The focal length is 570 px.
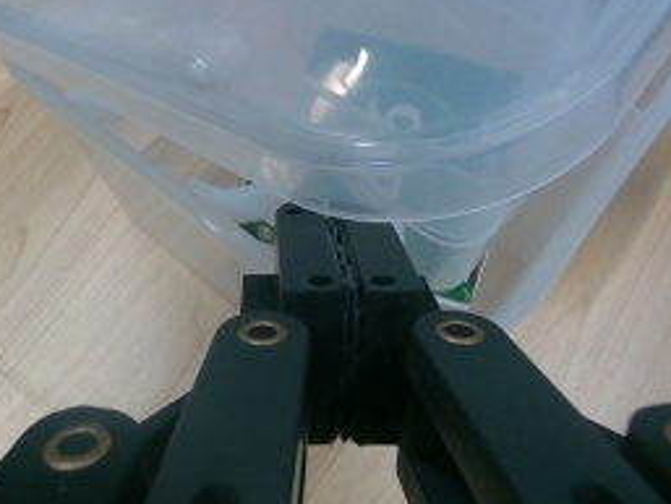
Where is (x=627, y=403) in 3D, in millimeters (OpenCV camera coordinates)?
(112, 59, 227)

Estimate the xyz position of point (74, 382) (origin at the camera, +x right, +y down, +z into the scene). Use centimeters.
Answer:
(-10.9, 5.5, 22.7)

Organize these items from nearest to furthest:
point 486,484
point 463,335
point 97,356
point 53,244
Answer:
point 486,484 < point 463,335 < point 97,356 < point 53,244

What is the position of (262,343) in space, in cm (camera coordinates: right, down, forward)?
(-1.0, 1.2, 7.7)

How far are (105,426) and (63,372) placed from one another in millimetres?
194

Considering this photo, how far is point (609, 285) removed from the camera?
0.249m

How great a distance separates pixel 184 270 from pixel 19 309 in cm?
7.5

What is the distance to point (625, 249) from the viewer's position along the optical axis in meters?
0.256

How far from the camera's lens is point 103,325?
0.238m

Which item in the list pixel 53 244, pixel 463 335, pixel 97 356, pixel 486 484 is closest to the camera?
pixel 486 484

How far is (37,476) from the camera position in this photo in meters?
0.053

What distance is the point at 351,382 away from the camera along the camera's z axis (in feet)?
0.298

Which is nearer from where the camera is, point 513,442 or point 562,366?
point 513,442

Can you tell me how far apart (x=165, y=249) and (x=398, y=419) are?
190 mm

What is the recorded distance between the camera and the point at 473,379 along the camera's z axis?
0.069m

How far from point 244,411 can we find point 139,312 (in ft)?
0.638

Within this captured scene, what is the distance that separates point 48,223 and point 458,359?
0.801 ft

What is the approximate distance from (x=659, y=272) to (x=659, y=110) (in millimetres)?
93

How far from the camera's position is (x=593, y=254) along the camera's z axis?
255 millimetres

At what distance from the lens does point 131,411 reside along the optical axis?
0.730ft

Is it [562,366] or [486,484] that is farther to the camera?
[562,366]

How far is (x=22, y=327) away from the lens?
23.8cm
